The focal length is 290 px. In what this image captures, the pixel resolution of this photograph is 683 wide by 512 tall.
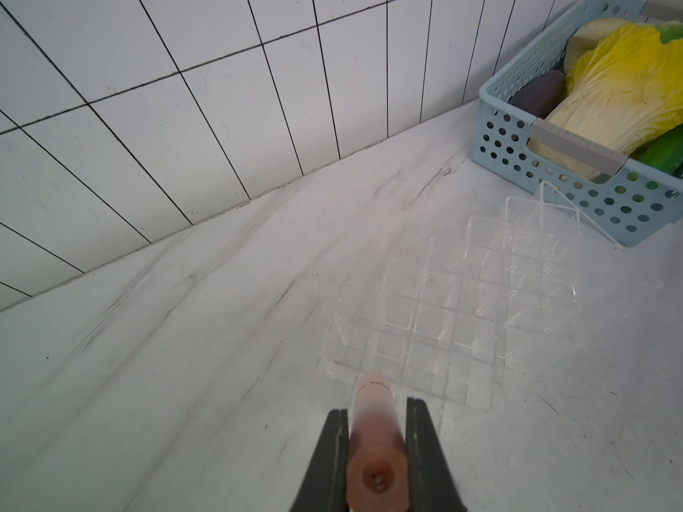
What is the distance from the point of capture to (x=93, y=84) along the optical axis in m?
0.240

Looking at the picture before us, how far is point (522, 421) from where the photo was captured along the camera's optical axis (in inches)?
8.22

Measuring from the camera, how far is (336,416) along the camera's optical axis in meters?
0.083

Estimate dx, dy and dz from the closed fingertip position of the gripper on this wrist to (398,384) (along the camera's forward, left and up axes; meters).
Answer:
(0.136, -0.041, -0.047)

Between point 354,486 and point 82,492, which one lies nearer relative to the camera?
point 354,486

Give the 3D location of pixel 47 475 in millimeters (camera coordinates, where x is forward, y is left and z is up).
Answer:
(237, 226, -158)

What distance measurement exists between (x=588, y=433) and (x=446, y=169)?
264 mm

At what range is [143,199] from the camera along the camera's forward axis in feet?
1.044

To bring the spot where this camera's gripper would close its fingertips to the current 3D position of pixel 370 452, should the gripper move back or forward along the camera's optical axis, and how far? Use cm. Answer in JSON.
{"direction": "back", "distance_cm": 2.9}

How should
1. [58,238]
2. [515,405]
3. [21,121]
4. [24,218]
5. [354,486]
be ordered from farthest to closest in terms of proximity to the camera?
[58,238], [24,218], [21,121], [515,405], [354,486]

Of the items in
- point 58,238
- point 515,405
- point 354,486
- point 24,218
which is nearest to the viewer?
point 354,486

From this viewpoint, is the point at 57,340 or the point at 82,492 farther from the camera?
the point at 57,340

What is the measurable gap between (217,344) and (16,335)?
0.209m

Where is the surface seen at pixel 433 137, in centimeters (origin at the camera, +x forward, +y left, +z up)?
(36.8, -12.1, 14.4)

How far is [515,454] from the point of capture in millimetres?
200

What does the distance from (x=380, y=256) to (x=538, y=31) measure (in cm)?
40.6

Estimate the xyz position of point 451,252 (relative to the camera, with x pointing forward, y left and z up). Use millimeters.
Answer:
(283, -112, 3)

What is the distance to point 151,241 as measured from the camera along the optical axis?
1.170 ft

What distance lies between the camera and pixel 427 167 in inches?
13.51

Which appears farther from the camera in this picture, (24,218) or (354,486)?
(24,218)

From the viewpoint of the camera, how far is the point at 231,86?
0.285 m

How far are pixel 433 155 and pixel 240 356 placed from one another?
0.983 ft

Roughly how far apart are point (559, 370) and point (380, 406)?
0.704 ft

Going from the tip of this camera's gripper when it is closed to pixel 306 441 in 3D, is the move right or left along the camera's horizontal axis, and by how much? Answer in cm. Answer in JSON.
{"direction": "left", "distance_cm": 3.2}

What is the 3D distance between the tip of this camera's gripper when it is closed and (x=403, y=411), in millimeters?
147

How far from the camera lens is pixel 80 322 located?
301mm

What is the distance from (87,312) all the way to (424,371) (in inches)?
13.14
